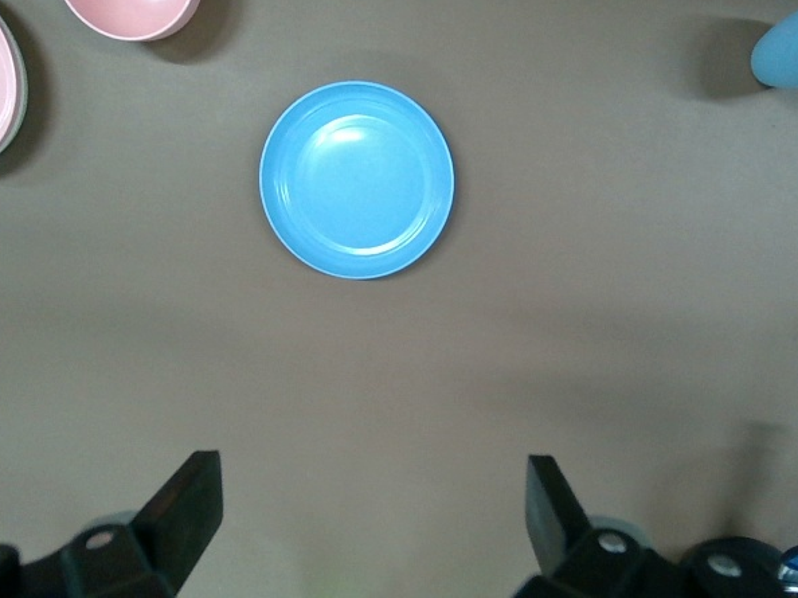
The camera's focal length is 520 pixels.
What's the lateral misalignment of the blue plate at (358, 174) relative to the jaws, in centimeters? A rough figure will do. Say it as you would aloud.

Left: four centimetres.

Along the tool's pointing axis, how far past the tip is the blue plate, in centimeters? A rough figure will do. Say it as you would aloud.

Forty centimetres.

What is the up/down distance the TCP must travel in the tool frame to align with the blue plate, in centimeters? A rough figure will do. Say it as you would aloud.

Up: twelve centimetres.

